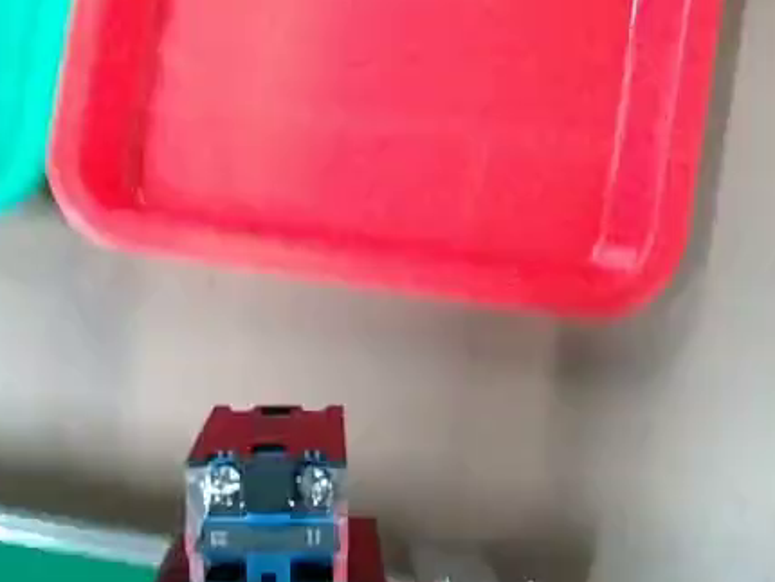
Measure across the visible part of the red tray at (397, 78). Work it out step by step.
Real span ≈ 25.9 cm
Opposite edges: (75, 10), (705, 100)
Span in pixels = √((705 - 75)² + (100 - 10)²) = 636 px
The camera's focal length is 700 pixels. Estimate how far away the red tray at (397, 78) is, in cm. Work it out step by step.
Distance from the camera = focal length · real span / span in pixels = 700 · 25.9 / 636 = 28.5 cm
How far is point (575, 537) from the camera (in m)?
0.303
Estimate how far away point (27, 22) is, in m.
0.319
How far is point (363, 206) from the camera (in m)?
0.309
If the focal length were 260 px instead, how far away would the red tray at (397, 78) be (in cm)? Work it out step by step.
Distance from the camera = focal length · real span / span in pixels = 260 · 25.9 / 636 = 10.6 cm
